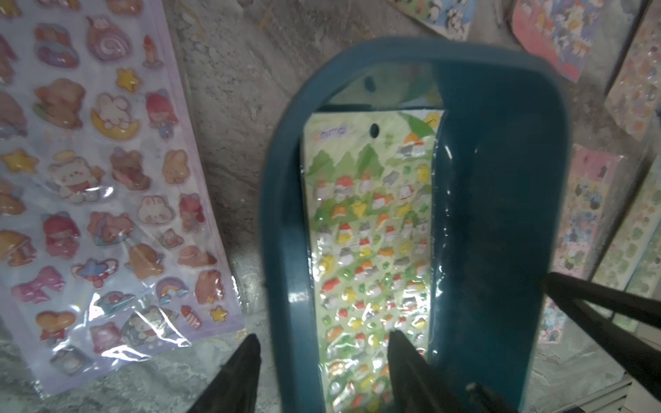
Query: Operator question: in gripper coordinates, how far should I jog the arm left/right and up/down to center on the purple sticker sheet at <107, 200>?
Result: 0.10 m to the left, then 0.04 m up
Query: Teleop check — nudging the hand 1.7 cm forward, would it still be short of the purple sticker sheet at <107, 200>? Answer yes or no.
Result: yes
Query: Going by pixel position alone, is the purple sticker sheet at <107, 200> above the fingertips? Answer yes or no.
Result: yes
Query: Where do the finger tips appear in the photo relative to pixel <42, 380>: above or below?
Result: above
